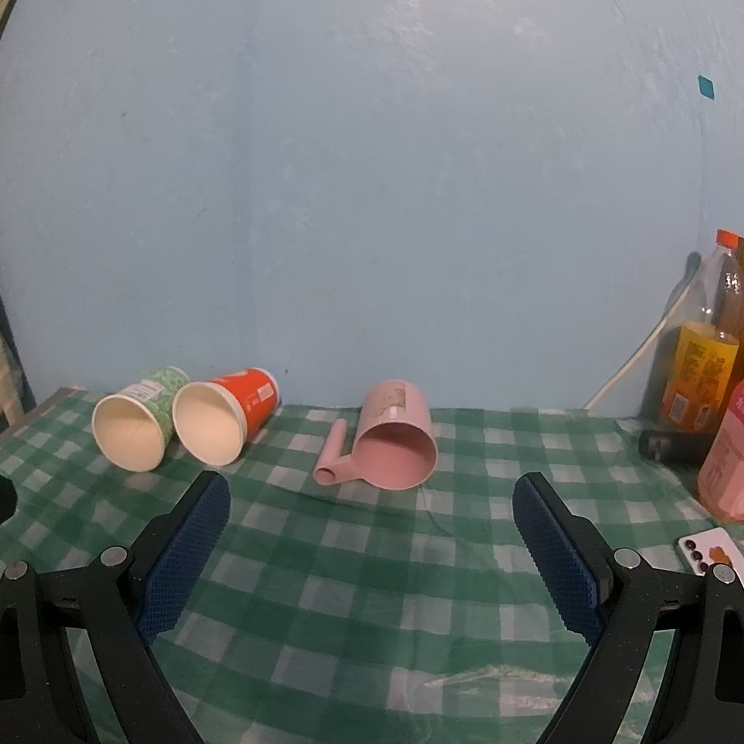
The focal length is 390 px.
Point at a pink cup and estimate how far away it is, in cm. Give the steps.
Pixel: (393, 455)
Edges: (373, 485), (380, 383)
Apparent span = √((380 − 373)² + (485 − 383)²) = 102 px
Real span ≈ 10.2 cm
Distance from the camera = focal length × real span / apparent span = 390 × 10.2 / 102 = 39.0 cm
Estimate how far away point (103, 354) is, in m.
0.477
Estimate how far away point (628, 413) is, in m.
0.446
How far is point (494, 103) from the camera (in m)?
0.319
